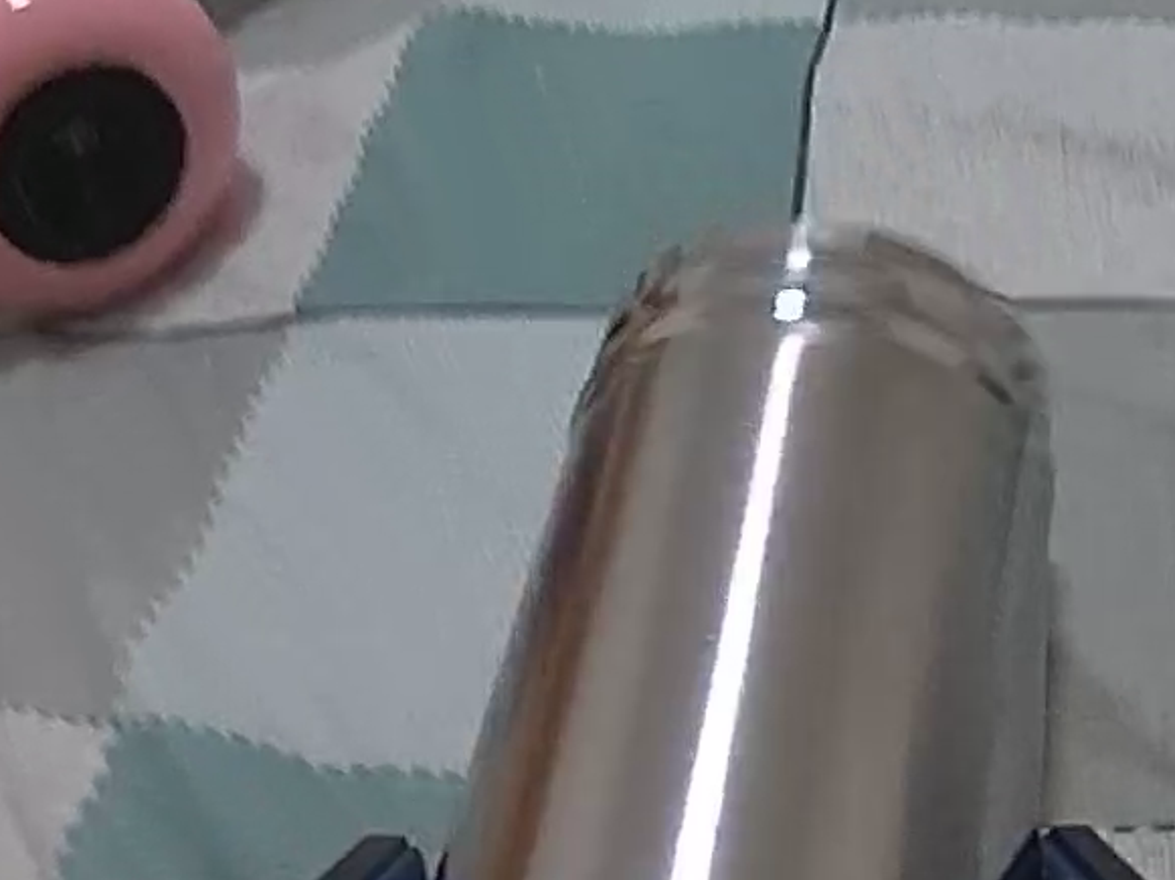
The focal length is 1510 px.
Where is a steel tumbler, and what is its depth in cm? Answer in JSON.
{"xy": [749, 767], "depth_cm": 12.1}
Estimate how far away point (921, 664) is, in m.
0.130
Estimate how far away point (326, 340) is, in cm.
28.7
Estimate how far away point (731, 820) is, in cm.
11.8
